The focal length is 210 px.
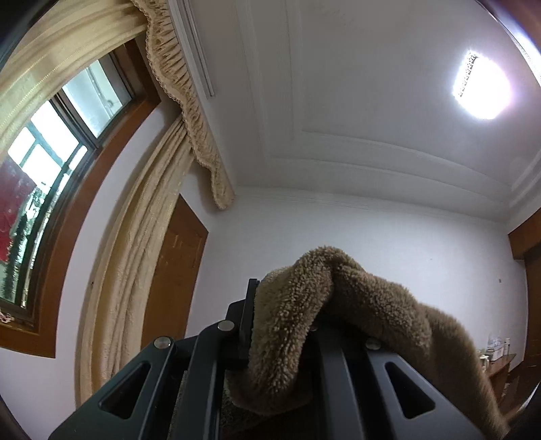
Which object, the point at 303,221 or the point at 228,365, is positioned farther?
the point at 303,221

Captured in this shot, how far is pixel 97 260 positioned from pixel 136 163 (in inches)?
26.84

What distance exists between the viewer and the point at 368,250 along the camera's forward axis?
2097mm

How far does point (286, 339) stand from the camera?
0.224 feet

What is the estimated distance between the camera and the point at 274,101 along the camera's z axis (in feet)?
5.090

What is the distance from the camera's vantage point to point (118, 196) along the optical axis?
1038 mm

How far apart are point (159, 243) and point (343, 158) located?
74.62 inches

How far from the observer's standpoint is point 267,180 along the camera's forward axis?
2535 millimetres

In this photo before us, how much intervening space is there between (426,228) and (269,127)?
88.44 inches

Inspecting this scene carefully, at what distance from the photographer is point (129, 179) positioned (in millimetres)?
1113

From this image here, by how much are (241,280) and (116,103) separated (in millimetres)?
2009

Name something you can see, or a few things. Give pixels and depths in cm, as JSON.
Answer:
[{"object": "fleece", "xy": [355, 305], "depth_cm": 7.7}]

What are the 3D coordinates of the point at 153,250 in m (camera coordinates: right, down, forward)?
(-0.728, 0.133, 1.180)

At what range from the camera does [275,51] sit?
112.8 cm

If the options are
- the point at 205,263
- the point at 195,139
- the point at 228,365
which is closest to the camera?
the point at 228,365

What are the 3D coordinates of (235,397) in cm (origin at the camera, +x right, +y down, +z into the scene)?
(-1.3, 6.8, 6.4)

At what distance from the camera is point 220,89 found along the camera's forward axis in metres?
1.461

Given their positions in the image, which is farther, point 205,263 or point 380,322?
point 205,263
